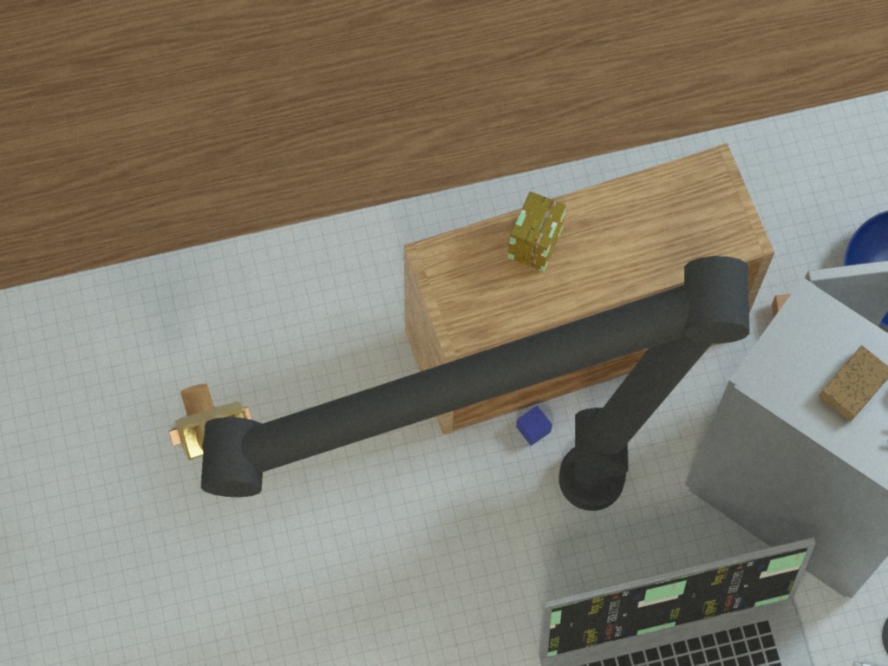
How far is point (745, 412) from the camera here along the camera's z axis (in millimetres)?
2502

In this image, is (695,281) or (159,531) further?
(159,531)

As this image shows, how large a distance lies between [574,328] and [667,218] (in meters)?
0.465

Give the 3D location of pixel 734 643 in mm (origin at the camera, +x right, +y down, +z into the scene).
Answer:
(379, 406, 2786)

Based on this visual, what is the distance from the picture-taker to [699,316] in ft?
7.201

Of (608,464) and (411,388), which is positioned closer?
(411,388)

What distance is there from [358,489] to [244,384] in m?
0.216

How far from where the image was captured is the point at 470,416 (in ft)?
9.475

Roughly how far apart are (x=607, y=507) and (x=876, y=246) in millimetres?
538

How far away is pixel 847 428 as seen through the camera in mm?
2443

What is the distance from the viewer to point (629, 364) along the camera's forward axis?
9.567 feet

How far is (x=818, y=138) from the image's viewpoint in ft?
10.011

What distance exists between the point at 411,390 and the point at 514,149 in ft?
5.959

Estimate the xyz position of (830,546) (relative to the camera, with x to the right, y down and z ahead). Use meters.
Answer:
(0.489, 0.270, 2.696)

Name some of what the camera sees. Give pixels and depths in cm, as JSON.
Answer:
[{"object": "cube", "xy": [533, 425], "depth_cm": 286.3}]

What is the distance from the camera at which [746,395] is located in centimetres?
245.6

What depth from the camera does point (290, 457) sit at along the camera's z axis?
2332 mm

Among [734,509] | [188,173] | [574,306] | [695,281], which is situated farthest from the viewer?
[188,173]
